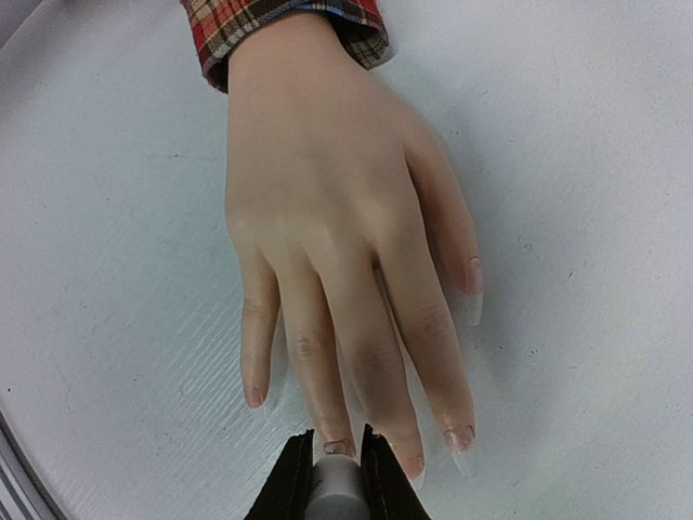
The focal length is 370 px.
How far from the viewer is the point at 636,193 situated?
13.8 centimetres

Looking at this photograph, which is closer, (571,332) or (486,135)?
(571,332)

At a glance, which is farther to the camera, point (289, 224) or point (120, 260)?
point (120, 260)

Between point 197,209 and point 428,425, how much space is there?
5.40 inches

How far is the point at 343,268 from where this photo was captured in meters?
0.115

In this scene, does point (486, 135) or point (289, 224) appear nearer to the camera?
point (289, 224)

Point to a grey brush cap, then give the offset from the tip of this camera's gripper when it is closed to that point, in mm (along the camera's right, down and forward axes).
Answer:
(338, 491), offset (-2, -3, -26)

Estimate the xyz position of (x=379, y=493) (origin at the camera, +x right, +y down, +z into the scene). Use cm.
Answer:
(0.9, 4.9, 6.8)

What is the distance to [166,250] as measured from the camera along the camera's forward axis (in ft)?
0.534

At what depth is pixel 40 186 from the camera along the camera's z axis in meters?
0.186

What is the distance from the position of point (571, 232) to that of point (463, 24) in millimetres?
123

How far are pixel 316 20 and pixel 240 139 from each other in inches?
2.47

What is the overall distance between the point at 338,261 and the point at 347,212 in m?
0.015

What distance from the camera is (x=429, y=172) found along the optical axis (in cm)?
13.1

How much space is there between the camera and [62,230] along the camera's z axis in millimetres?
176

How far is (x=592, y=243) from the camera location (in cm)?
13.8

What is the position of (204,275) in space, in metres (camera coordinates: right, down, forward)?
(-0.059, 0.007, 0.158)

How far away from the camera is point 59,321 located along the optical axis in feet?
0.544
